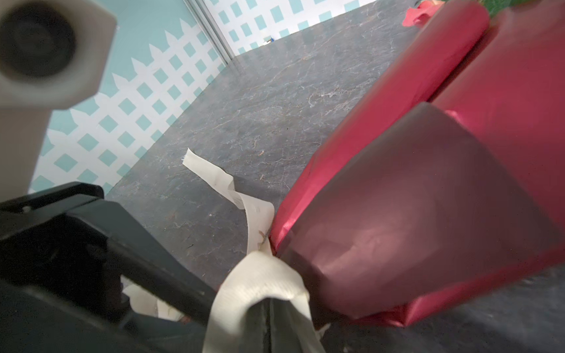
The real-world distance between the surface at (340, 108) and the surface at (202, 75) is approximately 578 mm.
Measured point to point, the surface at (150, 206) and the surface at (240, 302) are 317 mm apart.
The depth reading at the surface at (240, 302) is 75 mm.
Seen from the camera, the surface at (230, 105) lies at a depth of 423 mm.
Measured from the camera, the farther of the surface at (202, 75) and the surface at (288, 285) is the surface at (202, 75).
